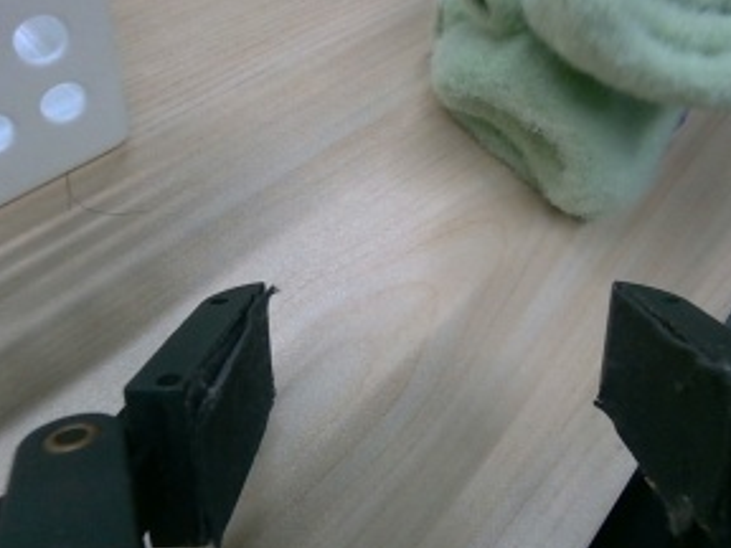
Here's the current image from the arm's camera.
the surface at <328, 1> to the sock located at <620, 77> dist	104 mm
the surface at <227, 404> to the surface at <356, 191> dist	82 mm
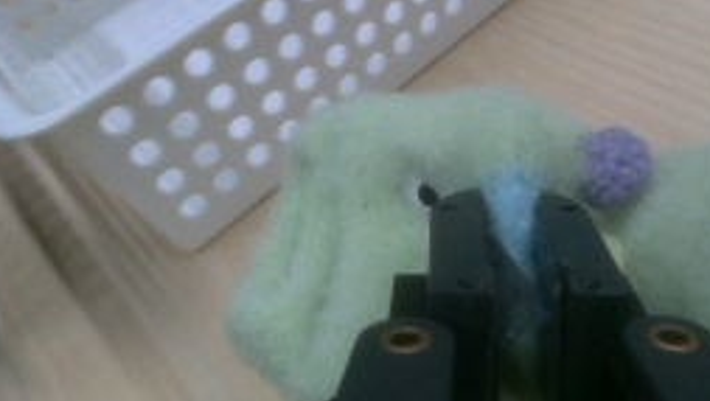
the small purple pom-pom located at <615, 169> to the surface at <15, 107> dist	168 mm
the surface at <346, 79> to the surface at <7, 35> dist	207 mm
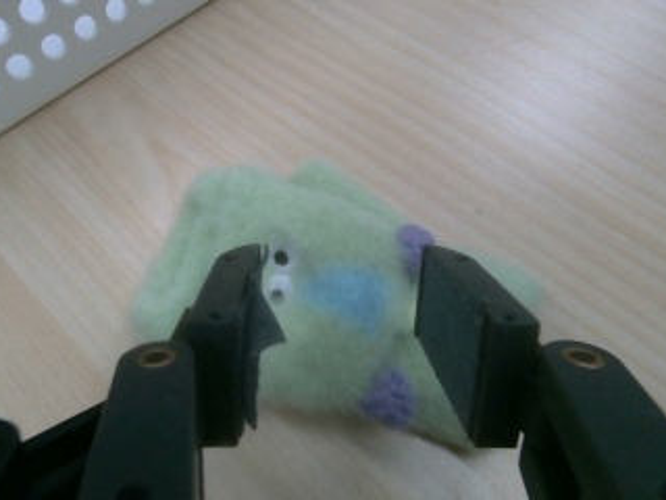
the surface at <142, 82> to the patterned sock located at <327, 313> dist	139 mm
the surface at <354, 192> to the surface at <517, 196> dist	61 mm
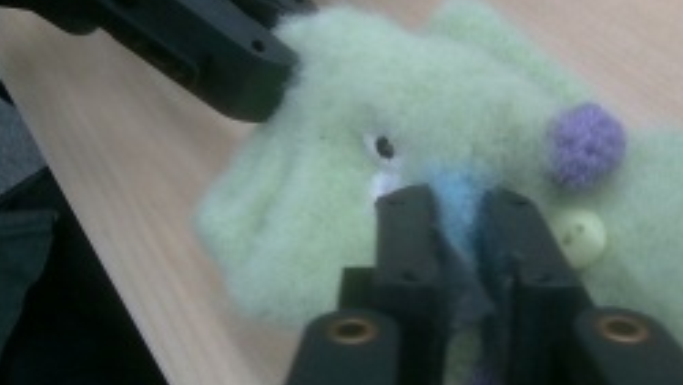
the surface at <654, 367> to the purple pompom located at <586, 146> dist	49 mm
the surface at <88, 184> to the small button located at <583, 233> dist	161 mm
